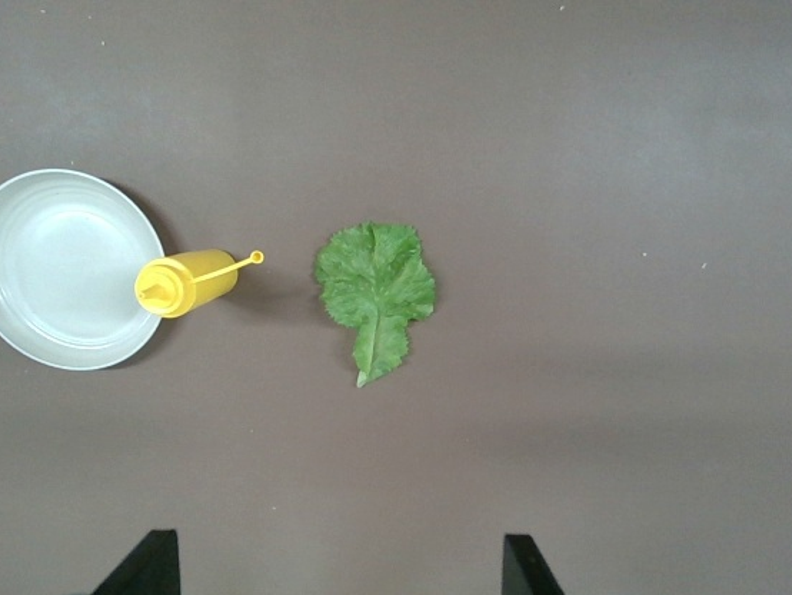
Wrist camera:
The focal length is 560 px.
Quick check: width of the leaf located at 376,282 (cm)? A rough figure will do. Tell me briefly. The leaf located at 376,282 is roughly 11 cm across.
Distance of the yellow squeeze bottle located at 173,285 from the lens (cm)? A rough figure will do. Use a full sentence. In camera coordinates, the yellow squeeze bottle located at 173,285 has a depth of 42 cm.
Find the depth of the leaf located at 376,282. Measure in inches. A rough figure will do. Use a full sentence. Along the camera's viewing axis, the leaf located at 376,282 is 22 in out.
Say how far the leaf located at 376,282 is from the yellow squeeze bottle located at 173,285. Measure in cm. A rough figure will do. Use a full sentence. Between the leaf located at 376,282 and the yellow squeeze bottle located at 173,285, the distance is 21 cm.
